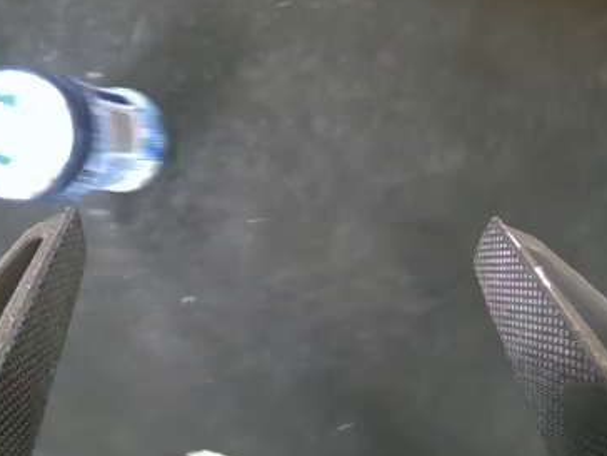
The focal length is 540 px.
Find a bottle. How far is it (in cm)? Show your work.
Pixel: (55, 137)
Edge pixels: (48, 197), (67, 77)
Size in the image = √((67 − 48)² + (197 − 77)²) = 121 px
Actual size ≈ 4.5 cm
Depth = focal length × actual size / size in the image = 540 × 4.5 / 121 = 20.1 cm
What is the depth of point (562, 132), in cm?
21.4
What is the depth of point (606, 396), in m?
0.083
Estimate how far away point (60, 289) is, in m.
0.115
